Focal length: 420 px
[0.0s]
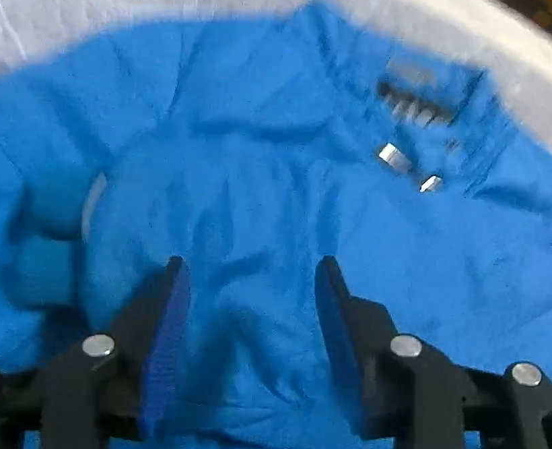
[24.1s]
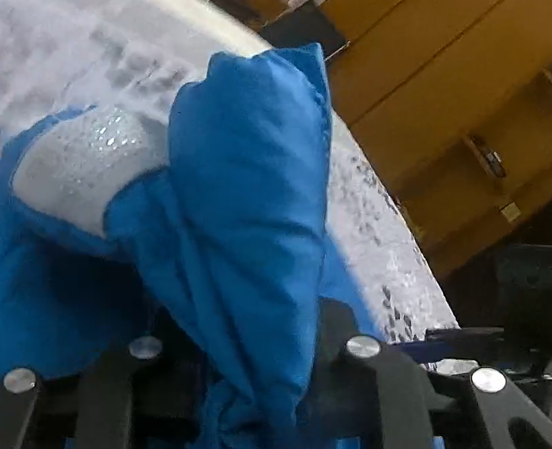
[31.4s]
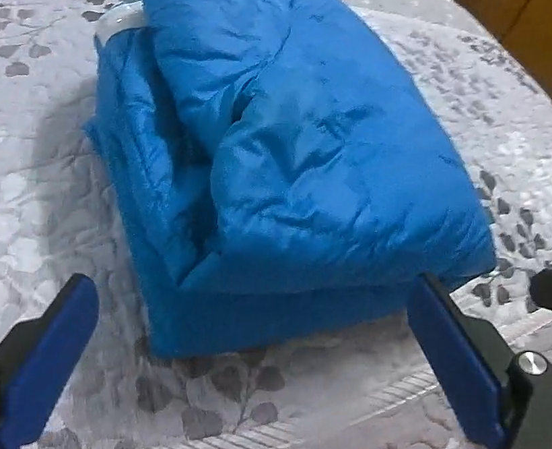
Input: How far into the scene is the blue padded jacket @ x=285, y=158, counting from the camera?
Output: Approx. 16.8 centimeters.
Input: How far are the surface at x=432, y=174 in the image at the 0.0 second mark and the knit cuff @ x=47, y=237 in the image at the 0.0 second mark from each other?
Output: Approx. 21.3 centimeters.
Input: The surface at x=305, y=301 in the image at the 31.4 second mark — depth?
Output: Approx. 20.6 centimeters.
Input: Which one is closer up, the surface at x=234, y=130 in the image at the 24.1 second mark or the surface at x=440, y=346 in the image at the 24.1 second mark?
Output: The surface at x=234, y=130 in the image at the 24.1 second mark.
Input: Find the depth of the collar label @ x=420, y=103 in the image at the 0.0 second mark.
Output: Approx. 27.4 centimeters.
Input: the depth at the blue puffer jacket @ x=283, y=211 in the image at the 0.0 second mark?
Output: Approx. 19.5 centimeters.
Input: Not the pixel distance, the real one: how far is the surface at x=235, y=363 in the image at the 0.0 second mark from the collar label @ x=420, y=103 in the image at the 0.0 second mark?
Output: Approx. 21.8 centimeters.
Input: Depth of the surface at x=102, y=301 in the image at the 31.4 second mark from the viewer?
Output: Approx. 22.3 centimeters.
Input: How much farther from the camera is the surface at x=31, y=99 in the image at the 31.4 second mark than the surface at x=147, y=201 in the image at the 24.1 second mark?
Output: 18.5 centimeters.
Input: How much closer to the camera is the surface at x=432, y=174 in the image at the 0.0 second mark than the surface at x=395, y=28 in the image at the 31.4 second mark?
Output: 29.6 centimeters.
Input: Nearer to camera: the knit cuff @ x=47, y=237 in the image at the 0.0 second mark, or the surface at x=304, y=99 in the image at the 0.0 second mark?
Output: The knit cuff @ x=47, y=237 in the image at the 0.0 second mark.
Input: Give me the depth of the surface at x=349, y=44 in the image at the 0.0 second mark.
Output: Approx. 27.7 centimeters.
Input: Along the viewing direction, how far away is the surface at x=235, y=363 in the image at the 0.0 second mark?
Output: Approx. 15.5 centimeters.
